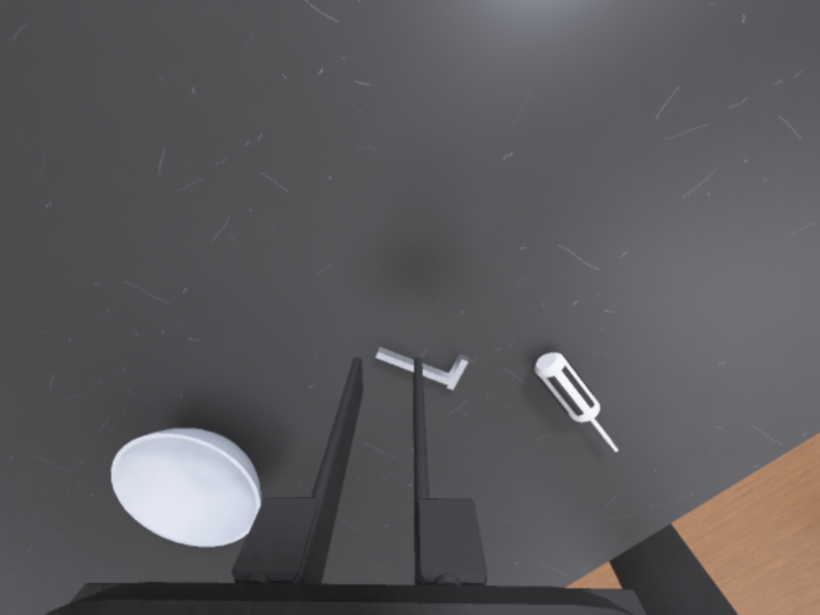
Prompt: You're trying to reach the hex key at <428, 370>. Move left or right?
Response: right

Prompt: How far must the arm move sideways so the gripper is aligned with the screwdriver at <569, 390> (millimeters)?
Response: right by 112 millimeters

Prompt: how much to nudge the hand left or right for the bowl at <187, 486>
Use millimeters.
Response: left by 177 millimeters

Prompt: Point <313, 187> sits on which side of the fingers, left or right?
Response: left

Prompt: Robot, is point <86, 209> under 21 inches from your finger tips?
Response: yes

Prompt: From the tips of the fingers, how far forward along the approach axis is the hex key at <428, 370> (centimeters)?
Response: approximately 6.4 centimeters

